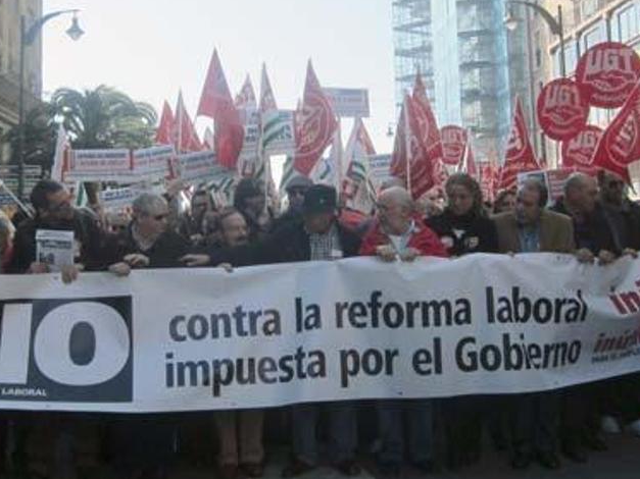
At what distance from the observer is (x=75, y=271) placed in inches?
235

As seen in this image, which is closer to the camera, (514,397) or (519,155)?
(514,397)

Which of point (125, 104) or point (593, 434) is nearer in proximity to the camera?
point (593, 434)

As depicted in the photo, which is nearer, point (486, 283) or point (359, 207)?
point (486, 283)

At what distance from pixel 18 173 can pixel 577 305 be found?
19.8m

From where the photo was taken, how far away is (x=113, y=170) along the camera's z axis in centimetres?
1295

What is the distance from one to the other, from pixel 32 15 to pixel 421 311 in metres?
47.5

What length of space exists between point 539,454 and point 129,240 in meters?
3.15

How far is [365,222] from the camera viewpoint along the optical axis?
24.4 feet

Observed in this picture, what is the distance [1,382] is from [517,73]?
3066 inches

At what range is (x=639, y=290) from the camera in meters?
6.89

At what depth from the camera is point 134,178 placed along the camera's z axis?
41.6 feet

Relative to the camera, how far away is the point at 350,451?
6077mm

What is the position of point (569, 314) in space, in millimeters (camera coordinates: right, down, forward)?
(1758, 530, 6575)

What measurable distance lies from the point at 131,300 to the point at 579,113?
832cm

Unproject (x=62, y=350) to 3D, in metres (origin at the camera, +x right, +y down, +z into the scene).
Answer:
(-1.68, 0.72, 5.96)

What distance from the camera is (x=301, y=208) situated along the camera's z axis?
262 inches

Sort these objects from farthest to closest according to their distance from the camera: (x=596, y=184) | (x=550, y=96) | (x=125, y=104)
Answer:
(x=125, y=104) > (x=550, y=96) > (x=596, y=184)

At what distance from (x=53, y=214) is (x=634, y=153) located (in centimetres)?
664

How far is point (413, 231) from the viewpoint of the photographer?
642cm

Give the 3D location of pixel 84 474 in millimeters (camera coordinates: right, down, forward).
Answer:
(-1572, 1569, 6091)

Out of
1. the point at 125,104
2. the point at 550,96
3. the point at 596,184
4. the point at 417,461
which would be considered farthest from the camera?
the point at 125,104

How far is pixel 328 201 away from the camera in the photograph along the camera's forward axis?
628 centimetres
